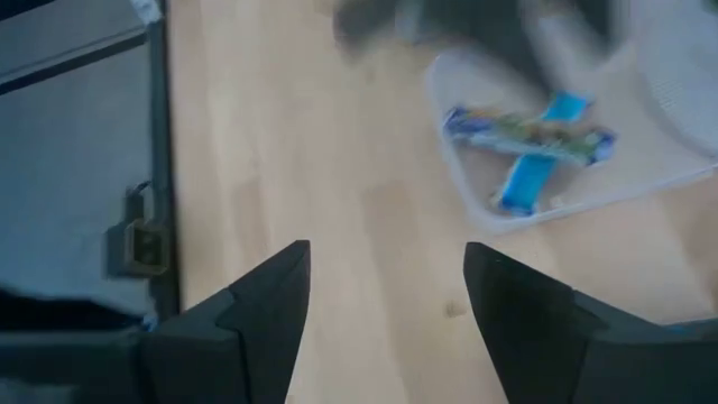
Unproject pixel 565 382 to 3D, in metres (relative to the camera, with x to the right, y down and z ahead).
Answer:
(0.037, 0.033, 0.064)

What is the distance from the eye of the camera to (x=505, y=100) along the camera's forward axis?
0.345m

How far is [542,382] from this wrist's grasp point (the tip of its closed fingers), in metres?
0.049

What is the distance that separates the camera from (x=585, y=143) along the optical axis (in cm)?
30.7

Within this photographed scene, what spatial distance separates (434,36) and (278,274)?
1.207 ft

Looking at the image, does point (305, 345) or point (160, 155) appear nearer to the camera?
point (305, 345)

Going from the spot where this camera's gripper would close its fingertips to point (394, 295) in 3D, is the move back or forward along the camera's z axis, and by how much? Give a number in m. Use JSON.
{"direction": "forward", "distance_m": 0.203}

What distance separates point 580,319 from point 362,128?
321mm

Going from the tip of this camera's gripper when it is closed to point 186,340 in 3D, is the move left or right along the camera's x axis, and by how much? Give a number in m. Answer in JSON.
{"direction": "left", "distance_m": 0.035}

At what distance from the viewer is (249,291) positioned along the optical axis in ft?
0.241

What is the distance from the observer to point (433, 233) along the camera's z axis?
1.054 ft

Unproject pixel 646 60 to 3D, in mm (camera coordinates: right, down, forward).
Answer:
(263, -127, 325)

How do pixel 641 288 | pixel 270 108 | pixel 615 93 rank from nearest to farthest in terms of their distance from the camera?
pixel 641 288 < pixel 615 93 < pixel 270 108

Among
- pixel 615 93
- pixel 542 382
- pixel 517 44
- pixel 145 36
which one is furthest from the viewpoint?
pixel 145 36

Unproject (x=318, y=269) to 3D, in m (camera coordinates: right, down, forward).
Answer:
(-0.035, 0.063, 0.332)

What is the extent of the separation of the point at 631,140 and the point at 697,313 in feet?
0.470

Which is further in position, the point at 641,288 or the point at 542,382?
the point at 641,288

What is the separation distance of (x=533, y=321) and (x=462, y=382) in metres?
0.243

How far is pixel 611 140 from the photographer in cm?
31.2

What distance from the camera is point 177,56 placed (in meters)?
0.455

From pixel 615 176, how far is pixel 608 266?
3.04 inches

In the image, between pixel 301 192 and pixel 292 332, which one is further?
pixel 301 192

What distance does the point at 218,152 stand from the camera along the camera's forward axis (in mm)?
396

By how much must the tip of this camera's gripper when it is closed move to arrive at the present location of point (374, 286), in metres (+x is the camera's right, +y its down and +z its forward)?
(0.005, 0.057, 0.208)

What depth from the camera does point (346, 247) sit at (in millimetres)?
333

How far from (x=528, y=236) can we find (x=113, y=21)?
0.621 meters

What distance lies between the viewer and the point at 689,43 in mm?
320
